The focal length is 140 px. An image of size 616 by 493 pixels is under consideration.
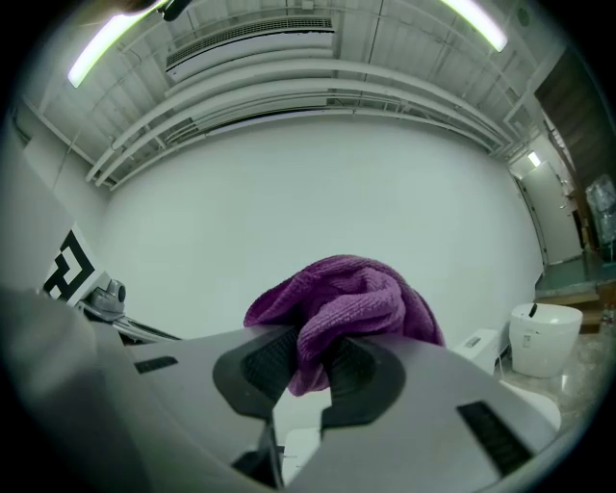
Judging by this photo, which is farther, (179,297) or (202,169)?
(202,169)

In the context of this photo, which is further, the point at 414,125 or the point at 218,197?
the point at 414,125

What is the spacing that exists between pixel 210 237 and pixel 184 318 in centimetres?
56.6

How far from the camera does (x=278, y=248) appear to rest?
82.6cm

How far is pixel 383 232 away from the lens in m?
0.839

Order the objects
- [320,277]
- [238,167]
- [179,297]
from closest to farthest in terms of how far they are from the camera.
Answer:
[320,277] → [179,297] → [238,167]

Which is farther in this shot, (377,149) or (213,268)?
(377,149)

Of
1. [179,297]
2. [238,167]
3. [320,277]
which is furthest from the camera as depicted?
[238,167]

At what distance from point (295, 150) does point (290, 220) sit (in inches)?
23.79

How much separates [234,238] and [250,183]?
409 millimetres

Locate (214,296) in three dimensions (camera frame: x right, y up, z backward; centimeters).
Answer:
(-57.6, -29.9, -75.6)

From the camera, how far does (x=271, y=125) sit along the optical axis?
3.580ft

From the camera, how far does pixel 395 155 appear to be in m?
1.006

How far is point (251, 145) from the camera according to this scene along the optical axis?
1.034m

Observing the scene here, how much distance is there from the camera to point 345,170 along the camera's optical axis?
95.7 cm

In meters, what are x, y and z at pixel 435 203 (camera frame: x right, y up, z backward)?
(0.965, 0.328, -0.894)

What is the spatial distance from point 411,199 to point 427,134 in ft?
3.693

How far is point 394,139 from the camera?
106.3 centimetres

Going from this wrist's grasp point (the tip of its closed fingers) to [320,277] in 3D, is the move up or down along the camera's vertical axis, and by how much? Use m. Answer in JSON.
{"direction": "up", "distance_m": 0.032}

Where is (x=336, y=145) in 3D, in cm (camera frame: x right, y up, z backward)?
(20.8, 80.2, -102.0)

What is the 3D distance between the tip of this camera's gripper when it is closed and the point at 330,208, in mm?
840

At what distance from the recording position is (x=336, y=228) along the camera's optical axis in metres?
0.850

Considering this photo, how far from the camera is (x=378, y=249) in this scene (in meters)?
0.813

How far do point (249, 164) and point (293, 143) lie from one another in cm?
38.1

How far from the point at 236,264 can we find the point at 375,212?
0.920 metres

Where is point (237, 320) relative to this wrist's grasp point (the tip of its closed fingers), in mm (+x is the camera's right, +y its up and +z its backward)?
(-407, -366, -616)

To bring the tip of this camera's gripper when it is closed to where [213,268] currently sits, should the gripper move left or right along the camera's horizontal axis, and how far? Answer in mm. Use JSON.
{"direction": "left", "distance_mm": 594}
